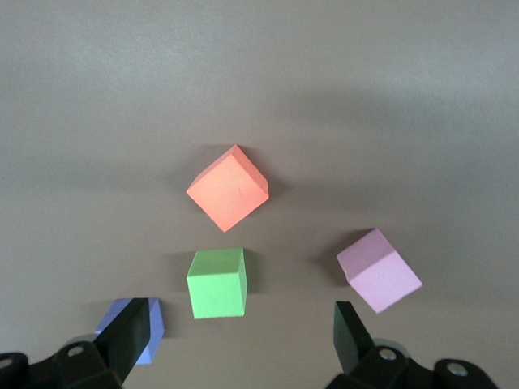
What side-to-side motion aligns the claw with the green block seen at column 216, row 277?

About 41mm left, I think.

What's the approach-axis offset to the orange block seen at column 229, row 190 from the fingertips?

Around 162mm forward.

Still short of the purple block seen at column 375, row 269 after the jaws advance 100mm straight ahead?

yes

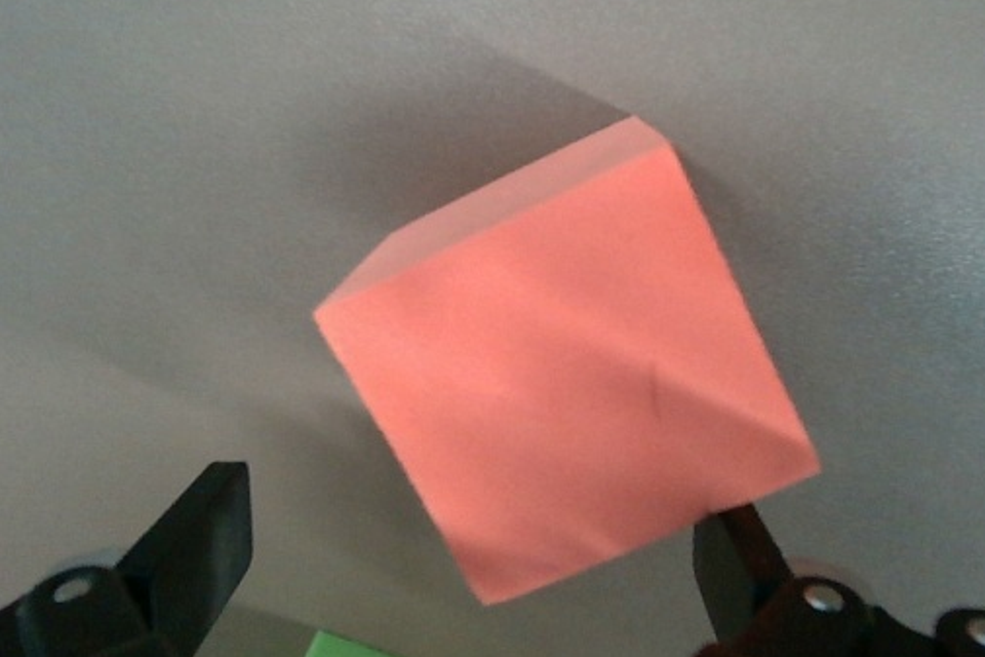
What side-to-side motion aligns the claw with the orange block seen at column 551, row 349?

About 15mm right, I think.

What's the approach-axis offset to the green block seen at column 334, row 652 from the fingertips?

Around 31mm forward.

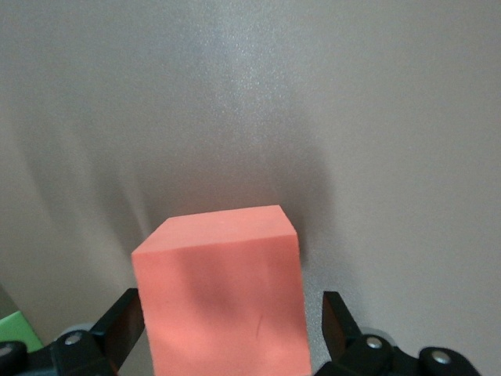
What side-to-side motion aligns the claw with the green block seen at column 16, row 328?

About 124mm left, I think.

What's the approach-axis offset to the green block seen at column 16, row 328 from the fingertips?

Around 6mm forward.

